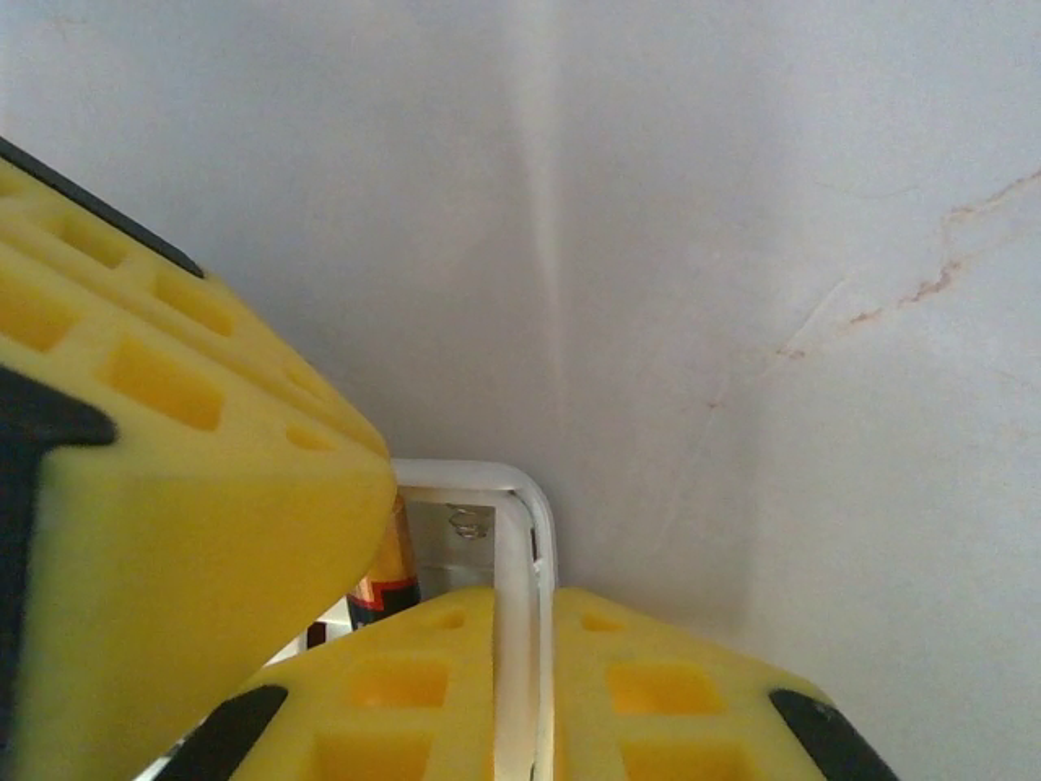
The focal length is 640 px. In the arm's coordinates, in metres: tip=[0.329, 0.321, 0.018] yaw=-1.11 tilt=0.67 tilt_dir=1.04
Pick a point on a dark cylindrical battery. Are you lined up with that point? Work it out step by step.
Dark cylindrical battery: at (387, 573)
Spot straight below the gripper: (526, 619)
Error right in the picture: about -0.015 m
Error up in the picture: about 0.008 m
Picture right, in the arm's axes = (cos(yaw), sin(yaw)) = (cos(-1.11), sin(-1.11)) = (0.445, -0.896)
Picture up, in the arm's axes = (-sin(yaw), cos(yaw)) = (0.896, 0.445)
Move = error right * picture right + error up * picture up = -0.015 * (0.445, -0.896) + 0.008 * (0.896, 0.445) = (0.000, 0.017) m
Goal = tip + move = (0.329, 0.321) + (0.000, 0.017) = (0.329, 0.338) m
Length of the move = sqrt(0.000^2 + 0.017^2) = 0.017 m
Lined up (within 0.02 m)? 0.017 < 0.02, so yes
